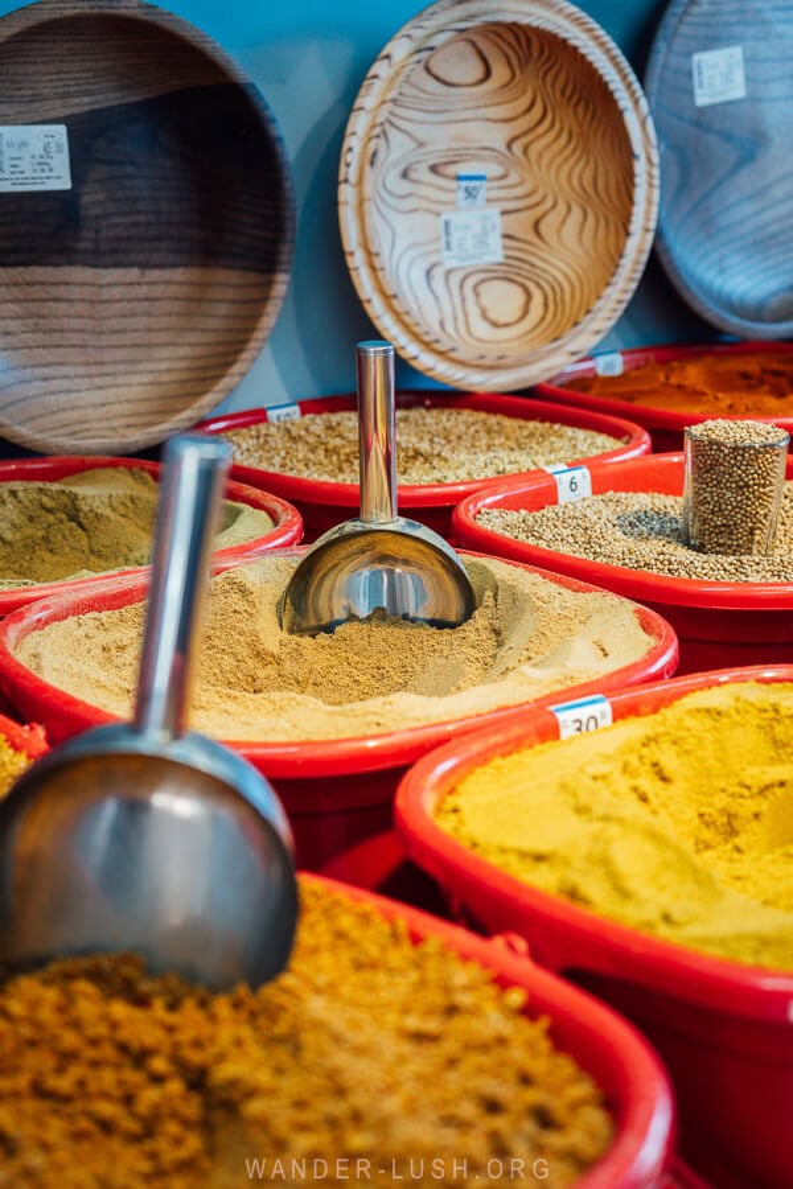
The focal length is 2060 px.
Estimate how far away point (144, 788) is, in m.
0.978
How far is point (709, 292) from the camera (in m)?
2.224
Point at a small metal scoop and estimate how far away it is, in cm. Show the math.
Position in the image: (377, 538)
Endpoints: (366, 617), (382, 342)
Apparent size = √((382 - 366)² + (617 - 342)²) = 275 px
Real size ≈ 18.7 cm
Depth = focal length · real size / apparent size = 2060 · 18.7 / 275 = 140.1 cm
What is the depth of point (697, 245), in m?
2.227
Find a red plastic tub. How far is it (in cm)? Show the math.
Position in the image: (416, 494)
Endpoints: (234, 474), (642, 431)
Apparent size = √((642 - 234)² + (474 - 431)²) = 410 px
Real size ≈ 34.2 cm
Depth = focal length · real size / apparent size = 2060 · 34.2 / 410 = 171.8 cm
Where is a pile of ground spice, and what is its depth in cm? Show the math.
Position in the image: (350, 657)
Endpoints: (23, 662), (646, 641)
Apparent size = √((646 - 23)² + (662 - 641)²) = 623 px
Real size ≈ 41.1 cm
Depth = focal length · real size / apparent size = 2060 · 41.1 / 623 = 135.9 cm
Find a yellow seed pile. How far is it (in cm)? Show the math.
Position in the image: (415, 447)
Endpoints: (237, 447), (617, 443)
Apparent size = √((617 - 237)² + (447 - 443)²) = 380 px
Real size ≈ 34.5 cm
Depth = focal length · real size / apparent size = 2060 · 34.5 / 380 = 187.0 cm
